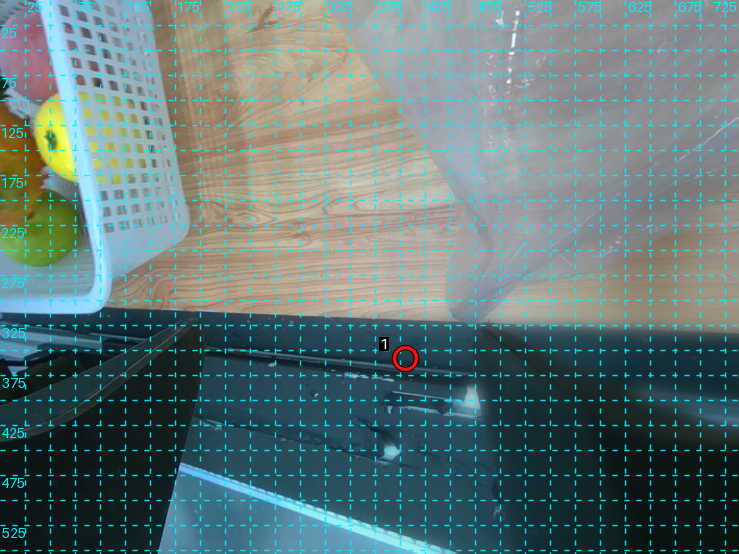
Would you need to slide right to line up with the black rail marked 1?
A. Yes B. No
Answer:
A
